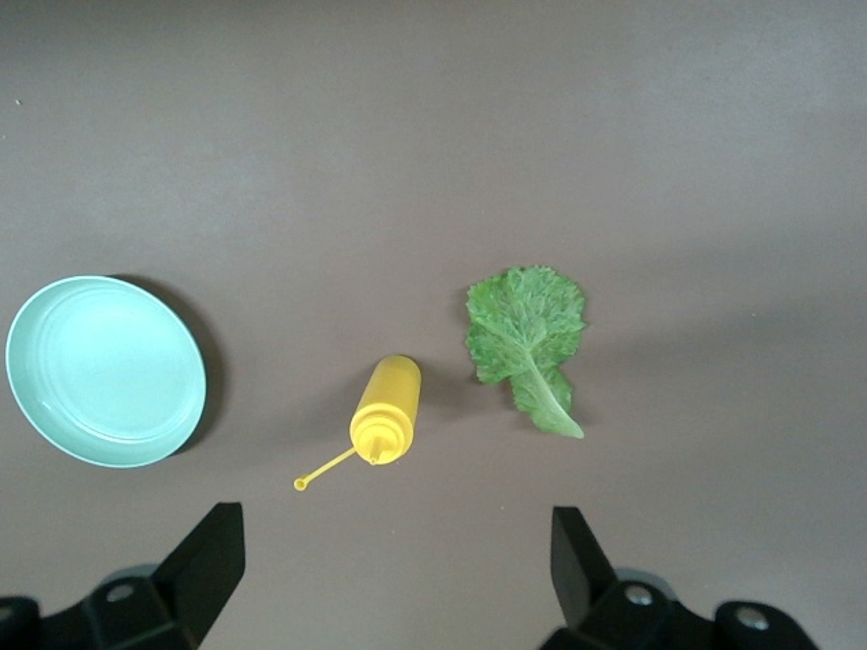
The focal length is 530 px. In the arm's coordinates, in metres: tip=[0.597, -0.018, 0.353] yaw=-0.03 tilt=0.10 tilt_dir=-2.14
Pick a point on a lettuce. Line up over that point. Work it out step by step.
Lettuce: pixel (524, 310)
Spot straight below the gripper: (439, 316)
Offset right in the image ≈ 0.080 m
Offset up in the image ≈ 0.007 m
Image right, in the arm's axes = (cos(yaw), sin(yaw)) = (cos(-0.03), sin(-0.03)) = (1.000, -0.030)
Image up, in the arm's axes = (-sin(yaw), cos(yaw)) = (0.030, 1.000)
Move = offset right * image right + offset up * image up = 0.080 * (1.000, -0.030) + 0.007 * (0.030, 1.000) = (0.080, 0.005) m
Goal = tip + move = (0.597, -0.018) + (0.080, 0.005) = (0.677, -0.013) m
Distance to move = sqrt(0.080^2 + 0.005^2) = 0.080 m
Lined up before the move (within 0.02 m)? 0.080 >= 0.02, so no
